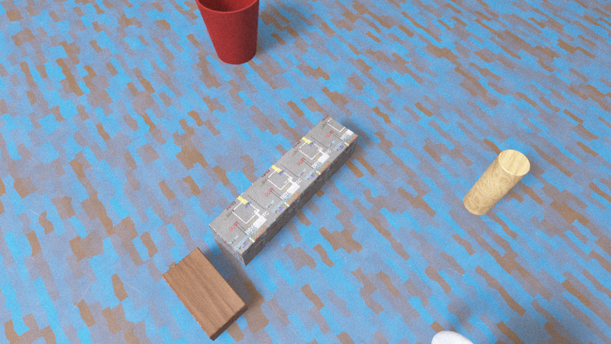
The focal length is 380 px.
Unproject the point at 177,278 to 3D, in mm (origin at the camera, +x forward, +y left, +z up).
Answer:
(358, 122, -101)

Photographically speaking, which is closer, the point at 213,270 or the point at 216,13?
the point at 213,270

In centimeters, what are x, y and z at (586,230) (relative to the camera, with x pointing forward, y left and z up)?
(41.9, -31.3, -6.5)

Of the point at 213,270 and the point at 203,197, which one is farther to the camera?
the point at 203,197

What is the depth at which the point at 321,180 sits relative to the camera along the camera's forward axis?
420mm

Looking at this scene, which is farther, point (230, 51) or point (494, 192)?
point (230, 51)

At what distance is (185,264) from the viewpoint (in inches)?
14.38

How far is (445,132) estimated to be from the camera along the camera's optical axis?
486mm

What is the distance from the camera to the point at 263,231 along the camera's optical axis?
0.37 metres

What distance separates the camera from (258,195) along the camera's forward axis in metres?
0.39

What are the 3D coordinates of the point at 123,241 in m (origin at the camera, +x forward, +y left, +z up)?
(0.399, 0.192, -0.073)

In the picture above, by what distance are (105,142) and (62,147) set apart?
1.97 inches

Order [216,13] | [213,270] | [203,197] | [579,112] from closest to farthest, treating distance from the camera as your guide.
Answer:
[213,270] → [203,197] → [216,13] → [579,112]

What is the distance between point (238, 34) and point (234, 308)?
0.34m

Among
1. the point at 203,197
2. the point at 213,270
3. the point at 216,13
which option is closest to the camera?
the point at 213,270

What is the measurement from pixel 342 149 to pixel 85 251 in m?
0.29

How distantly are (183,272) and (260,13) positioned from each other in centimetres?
42.5

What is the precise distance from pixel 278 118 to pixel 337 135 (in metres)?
0.10

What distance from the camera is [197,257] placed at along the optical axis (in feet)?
1.21

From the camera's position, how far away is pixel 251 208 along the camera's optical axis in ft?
1.25

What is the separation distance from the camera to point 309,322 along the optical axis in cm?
36.1

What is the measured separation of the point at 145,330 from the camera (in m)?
0.35

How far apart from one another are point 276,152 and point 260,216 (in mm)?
110
